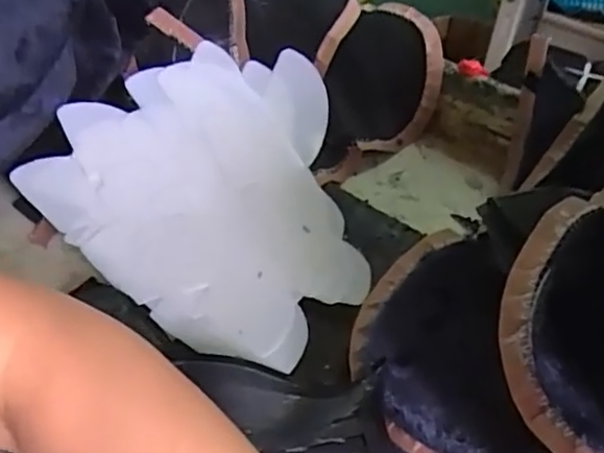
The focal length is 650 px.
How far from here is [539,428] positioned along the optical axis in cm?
31.4

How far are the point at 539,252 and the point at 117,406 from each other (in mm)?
236

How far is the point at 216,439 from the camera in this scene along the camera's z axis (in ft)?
0.91

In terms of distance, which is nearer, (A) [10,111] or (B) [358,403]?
(B) [358,403]

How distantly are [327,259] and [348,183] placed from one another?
0.14m

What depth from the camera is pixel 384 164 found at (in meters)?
0.66

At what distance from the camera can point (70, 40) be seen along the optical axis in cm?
57.2

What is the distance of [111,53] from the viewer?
0.59m

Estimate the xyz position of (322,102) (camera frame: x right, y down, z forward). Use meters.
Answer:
(0.020, -0.116, 0.602)

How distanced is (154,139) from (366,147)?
0.689 feet

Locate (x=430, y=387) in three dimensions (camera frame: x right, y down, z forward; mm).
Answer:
(80, 100, 402)

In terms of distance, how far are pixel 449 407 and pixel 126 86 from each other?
0.40m

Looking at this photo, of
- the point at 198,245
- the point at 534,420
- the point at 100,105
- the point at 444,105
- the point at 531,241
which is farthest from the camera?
the point at 444,105

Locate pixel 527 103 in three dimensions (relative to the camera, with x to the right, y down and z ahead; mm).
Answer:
(215, -117, 611)

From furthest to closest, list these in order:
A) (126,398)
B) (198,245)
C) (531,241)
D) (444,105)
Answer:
(444,105) → (198,245) → (531,241) → (126,398)

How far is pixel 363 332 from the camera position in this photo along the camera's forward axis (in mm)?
448

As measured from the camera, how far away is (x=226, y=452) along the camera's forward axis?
277 mm

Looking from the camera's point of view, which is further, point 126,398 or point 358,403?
point 358,403

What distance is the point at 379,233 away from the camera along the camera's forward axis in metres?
0.55

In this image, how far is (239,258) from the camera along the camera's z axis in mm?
508

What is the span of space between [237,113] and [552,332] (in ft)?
1.20

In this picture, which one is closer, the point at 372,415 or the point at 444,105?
the point at 372,415

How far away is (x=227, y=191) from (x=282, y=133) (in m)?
0.08
